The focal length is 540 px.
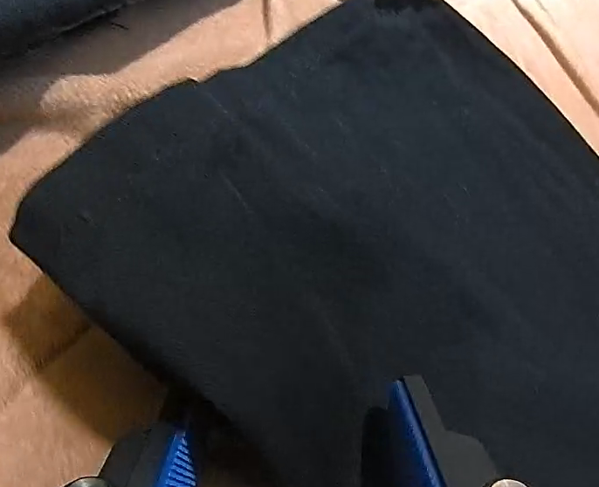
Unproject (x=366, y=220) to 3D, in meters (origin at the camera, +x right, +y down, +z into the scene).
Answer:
(0.020, -0.007, 0.162)

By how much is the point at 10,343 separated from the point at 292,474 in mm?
66

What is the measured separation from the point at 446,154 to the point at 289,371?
12.4 cm

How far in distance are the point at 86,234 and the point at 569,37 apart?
0.412 metres

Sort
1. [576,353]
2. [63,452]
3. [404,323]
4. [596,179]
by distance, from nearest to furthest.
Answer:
[63,452], [404,323], [576,353], [596,179]

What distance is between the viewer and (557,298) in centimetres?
19.7

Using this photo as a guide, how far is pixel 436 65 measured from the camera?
0.742 ft

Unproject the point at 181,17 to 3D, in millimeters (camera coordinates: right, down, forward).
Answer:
(-43, -84, 184)

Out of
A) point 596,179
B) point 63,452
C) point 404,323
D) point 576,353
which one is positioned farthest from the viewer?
point 596,179

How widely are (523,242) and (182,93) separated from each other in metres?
0.142

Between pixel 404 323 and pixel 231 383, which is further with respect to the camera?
pixel 404 323

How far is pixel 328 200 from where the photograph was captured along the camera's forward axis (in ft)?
0.513

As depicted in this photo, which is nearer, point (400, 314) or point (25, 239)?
point (25, 239)

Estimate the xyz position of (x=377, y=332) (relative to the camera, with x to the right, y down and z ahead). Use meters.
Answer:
(0.021, 0.024, 0.146)

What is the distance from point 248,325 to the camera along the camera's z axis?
11.9 cm

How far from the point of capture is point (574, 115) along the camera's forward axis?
313 mm

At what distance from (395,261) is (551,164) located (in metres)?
0.124

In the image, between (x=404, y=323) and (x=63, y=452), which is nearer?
(x=63, y=452)

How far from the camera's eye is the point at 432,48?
0.754 feet

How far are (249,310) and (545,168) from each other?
0.574ft

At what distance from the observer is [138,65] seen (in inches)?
6.29

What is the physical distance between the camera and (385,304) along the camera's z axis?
15.2 centimetres

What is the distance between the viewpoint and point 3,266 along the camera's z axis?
4.22 inches
